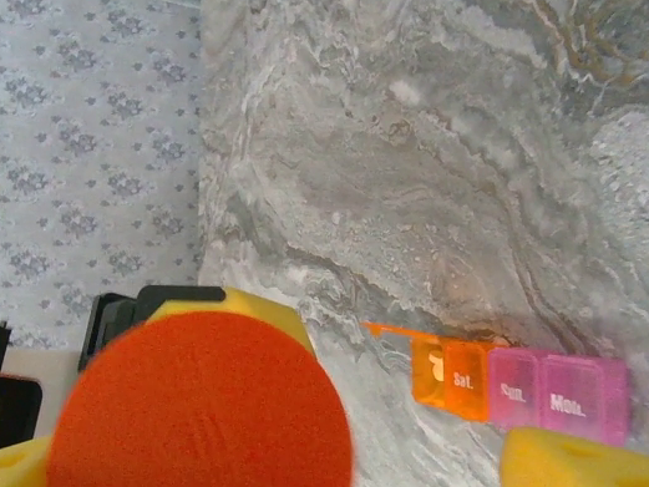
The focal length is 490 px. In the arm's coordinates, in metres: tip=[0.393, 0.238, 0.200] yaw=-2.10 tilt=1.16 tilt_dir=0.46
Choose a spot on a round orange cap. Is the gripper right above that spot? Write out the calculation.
Round orange cap: at (198, 437)
Spot straight below the gripper: (292, 455)
Offset right in the image ≈ 0.009 m (measured parallel to the ground, though from here the point appears left of the landing spot)
Offset up in the image ≈ 0.008 m
Image right, in the arm's axes = (cos(yaw), sin(yaw)) = (cos(-2.10), sin(-2.10)) = (-0.505, -0.863)
Image up, in the arm's axes = (-sin(yaw), cos(yaw)) = (0.863, -0.505)
Move = offset right × image right + offset up × image up = 0.009 × (-0.505, -0.863) + 0.008 × (0.863, -0.505) = (0.002, -0.012) m
New position = tip + move = (0.393, 0.238) + (0.002, -0.012) = (0.395, 0.226) m
Distance to move = √(0.002² + (-0.012)²) = 0.012 m
Lined up (within 0.02 m)? 0.012 < 0.02, so yes
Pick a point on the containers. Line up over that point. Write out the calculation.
Containers: at (523, 389)
Spot straight below the gripper: (292, 455)
Offset right in the image ≈ -0.069 m (measured parallel to the ground, though from here the point appears right of the landing spot)
Offset up in the image ≈ -0.011 m (measured parallel to the ground, though from here the point appears above the landing spot)
Image right, in the arm's axes = (cos(yaw), sin(yaw)) = (cos(-2.10), sin(-2.10)) = (-0.505, -0.863)
Image up, in the arm's axes = (-sin(yaw), cos(yaw)) = (0.863, -0.505)
Move = offset right × image right + offset up × image up = -0.069 × (-0.505, -0.863) + (-0.011) × (0.863, -0.505) = (0.025, 0.065) m
New position = tip + move = (0.393, 0.238) + (0.025, 0.065) = (0.418, 0.303) m
Distance to move = √(0.025² + 0.065²) = 0.070 m
Lined up already (within 0.02 m)? 0.070 ≥ 0.02, so no
